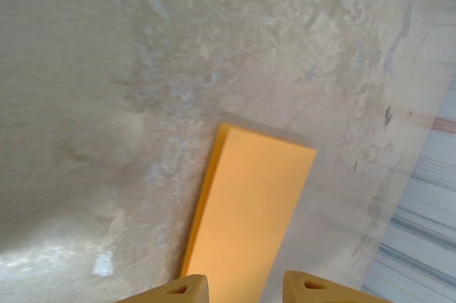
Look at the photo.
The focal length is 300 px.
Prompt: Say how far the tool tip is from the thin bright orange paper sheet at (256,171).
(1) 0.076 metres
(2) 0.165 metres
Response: 1

